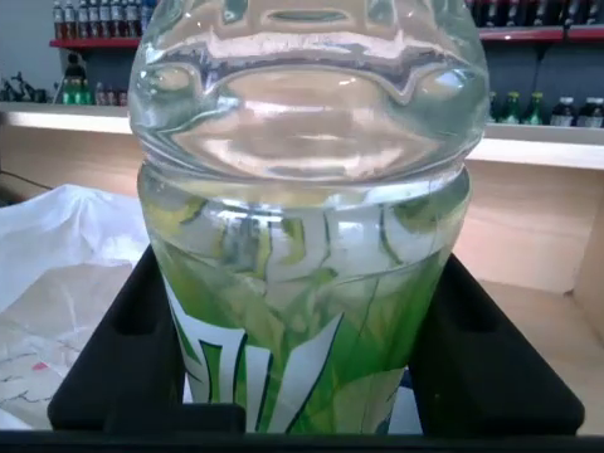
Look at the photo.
Given the surface at (87, 239) and the surface at (67, 30), the farther one from the lens is the surface at (67, 30).
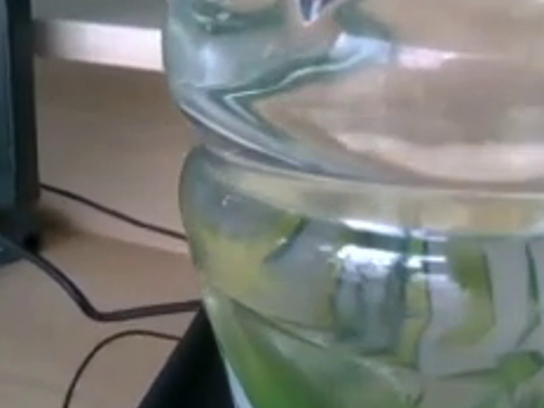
Given the surface at (92, 392) and the surface at (59, 259), the farther one from the lens is the surface at (59, 259).
